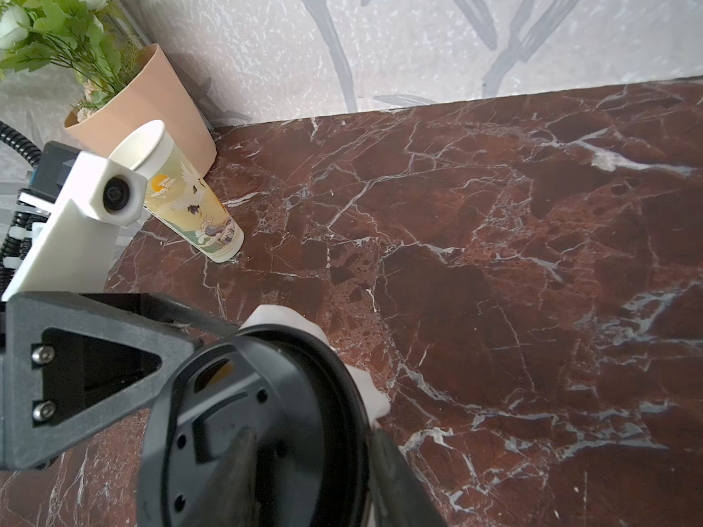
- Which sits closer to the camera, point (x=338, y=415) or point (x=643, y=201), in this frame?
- When point (x=338, y=415) and point (x=643, y=201) are compared by distance to the camera, the closer is point (x=338, y=415).
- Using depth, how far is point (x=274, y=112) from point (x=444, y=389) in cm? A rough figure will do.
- As the crow flies, point (x=274, y=112) to point (x=444, y=389) is 56 cm.
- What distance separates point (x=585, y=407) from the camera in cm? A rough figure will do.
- The z-distance from the camera to point (x=585, y=407) is 23 cm.
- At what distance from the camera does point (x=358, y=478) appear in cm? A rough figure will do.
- Point (x=358, y=478) has a depth from the camera of 9 cm.
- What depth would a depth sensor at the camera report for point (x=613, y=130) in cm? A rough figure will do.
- The range from the camera to point (x=613, y=130) is 34 cm.
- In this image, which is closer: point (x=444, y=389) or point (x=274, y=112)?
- When point (x=444, y=389) and point (x=274, y=112) are compared by distance to the camera, the closer is point (x=444, y=389).
